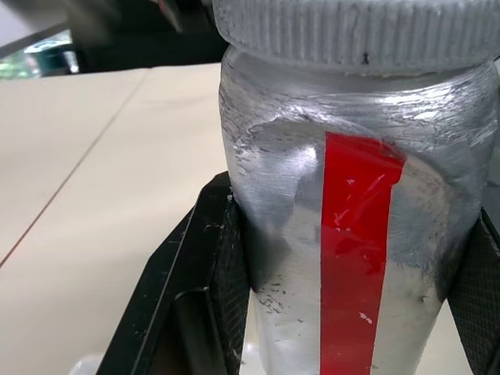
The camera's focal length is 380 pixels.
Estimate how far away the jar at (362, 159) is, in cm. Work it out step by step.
Real size ≈ 4.6 cm
Opposite edges: (227, 159), (489, 159)
Apparent size = 489 - 227 = 262 px
Depth = focal length * real size / apparent size = 380 * 4.6 / 262 = 6.7 cm
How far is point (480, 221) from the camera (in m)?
0.069
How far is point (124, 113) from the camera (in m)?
0.482
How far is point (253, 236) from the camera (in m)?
0.074
